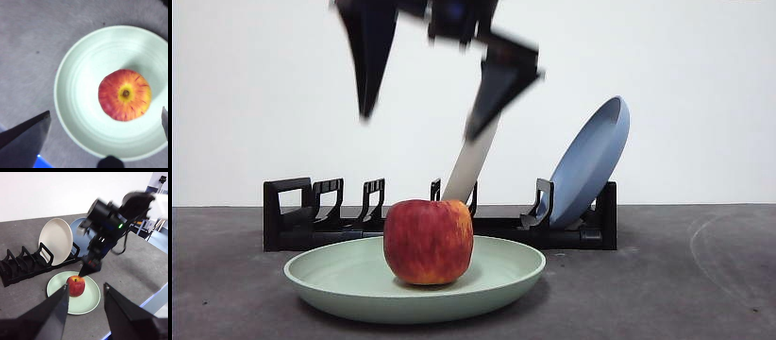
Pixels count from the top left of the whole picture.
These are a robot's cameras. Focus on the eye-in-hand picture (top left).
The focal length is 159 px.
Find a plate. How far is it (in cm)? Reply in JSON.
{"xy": [83, 67], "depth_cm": 25.7}
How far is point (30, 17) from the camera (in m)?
0.271
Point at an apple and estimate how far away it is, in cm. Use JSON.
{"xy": [125, 94], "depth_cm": 19.3}
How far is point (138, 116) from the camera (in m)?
0.194
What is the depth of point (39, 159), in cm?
28.8
